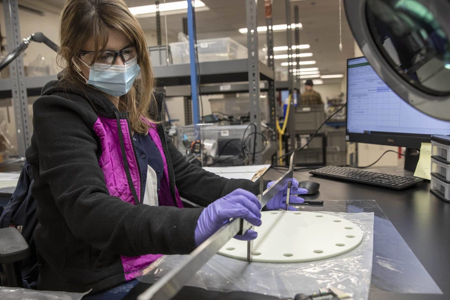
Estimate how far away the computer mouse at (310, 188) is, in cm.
120.3
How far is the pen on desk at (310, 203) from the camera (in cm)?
109.0
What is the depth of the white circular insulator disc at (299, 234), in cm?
74.4
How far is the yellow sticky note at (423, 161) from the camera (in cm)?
138.7
